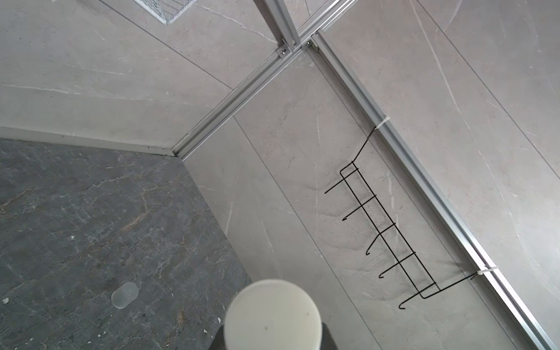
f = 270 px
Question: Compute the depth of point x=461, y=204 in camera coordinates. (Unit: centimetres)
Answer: 62.2 centimetres

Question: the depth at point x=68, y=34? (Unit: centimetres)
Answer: 36.1 centimetres

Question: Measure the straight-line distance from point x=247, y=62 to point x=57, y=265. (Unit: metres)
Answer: 0.537 metres

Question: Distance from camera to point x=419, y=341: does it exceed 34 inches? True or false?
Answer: false

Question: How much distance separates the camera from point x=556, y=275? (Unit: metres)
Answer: 0.572 metres

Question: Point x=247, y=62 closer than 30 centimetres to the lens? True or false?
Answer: false

